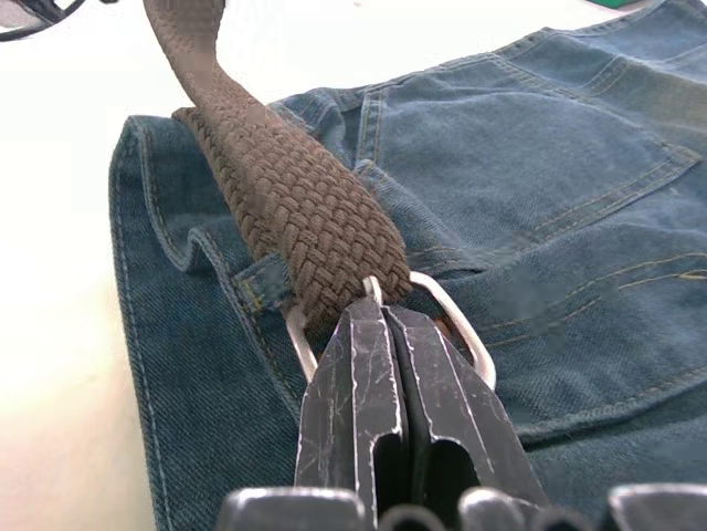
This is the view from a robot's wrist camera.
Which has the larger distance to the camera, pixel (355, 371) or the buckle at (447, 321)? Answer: buckle at (447, 321)
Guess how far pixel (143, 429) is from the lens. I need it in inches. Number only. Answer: 4.5
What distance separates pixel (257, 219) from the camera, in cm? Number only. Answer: 12.1
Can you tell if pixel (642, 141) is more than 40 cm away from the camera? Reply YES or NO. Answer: NO
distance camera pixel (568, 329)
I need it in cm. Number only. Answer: 13.6
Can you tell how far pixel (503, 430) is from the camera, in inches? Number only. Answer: 2.4
